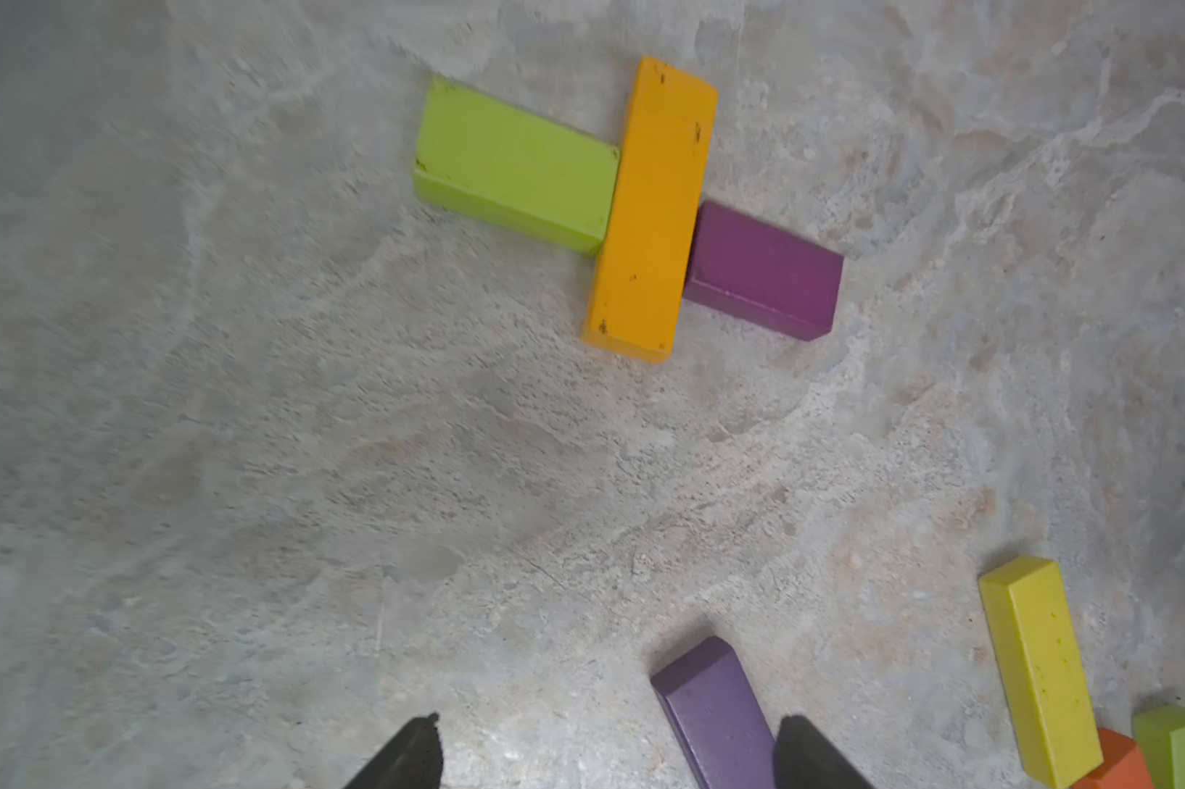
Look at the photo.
Question: the long orange-yellow block at (652,210), width
Answer: Something like 2.9 centimetres.

Question: how big is the long orange-yellow block at (652,210) lengthwise
Answer: It's about 9.2 centimetres long.

Question: The lime green block at (512,174) — how long is it?
Answer: Looks like 5.9 centimetres.

Question: If you stretched a string from the loose purple block at (717,737) straight to the long orange-yellow block at (652,210), how long would it be?
Answer: roughly 16.5 centimetres

Question: depth from camera for the long orange-yellow block at (652,210)
Answer: Approximately 16.0 centimetres.

